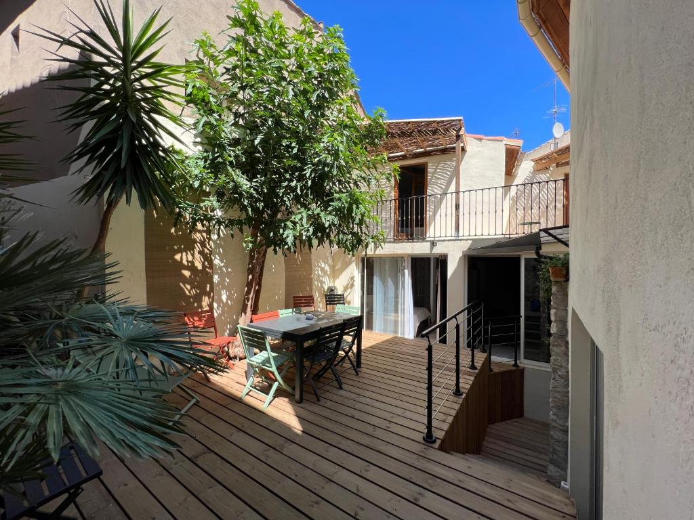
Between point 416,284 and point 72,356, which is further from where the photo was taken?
point 416,284

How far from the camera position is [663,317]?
74cm

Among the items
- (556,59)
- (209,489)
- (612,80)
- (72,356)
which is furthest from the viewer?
(556,59)

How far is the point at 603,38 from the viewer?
140cm

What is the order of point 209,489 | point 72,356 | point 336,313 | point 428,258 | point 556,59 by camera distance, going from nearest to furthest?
point 72,356 < point 209,489 < point 556,59 < point 336,313 < point 428,258

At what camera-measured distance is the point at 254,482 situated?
102 inches

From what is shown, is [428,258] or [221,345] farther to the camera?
[428,258]

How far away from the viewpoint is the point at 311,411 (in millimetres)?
3840

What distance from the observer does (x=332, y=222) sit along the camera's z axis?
5027 millimetres

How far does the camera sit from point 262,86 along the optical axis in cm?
478

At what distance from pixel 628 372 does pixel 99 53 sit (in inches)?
181

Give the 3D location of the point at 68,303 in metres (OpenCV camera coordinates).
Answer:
(-2.22, 0.35, 2.49)

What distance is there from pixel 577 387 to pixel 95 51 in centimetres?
549

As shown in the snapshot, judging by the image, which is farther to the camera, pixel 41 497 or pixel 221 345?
pixel 221 345

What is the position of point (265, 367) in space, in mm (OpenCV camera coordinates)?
(-1059, 1393, 4070)

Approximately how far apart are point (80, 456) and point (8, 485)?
88cm

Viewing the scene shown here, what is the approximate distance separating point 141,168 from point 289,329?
2640 mm

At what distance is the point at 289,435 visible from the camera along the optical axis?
3.31 meters

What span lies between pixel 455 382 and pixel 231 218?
4.51 meters

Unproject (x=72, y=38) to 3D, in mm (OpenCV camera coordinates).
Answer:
(-4341, -3504, 4969)

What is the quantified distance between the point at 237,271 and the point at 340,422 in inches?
153

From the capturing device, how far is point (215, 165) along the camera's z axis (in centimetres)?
468

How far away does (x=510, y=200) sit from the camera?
7.89 meters
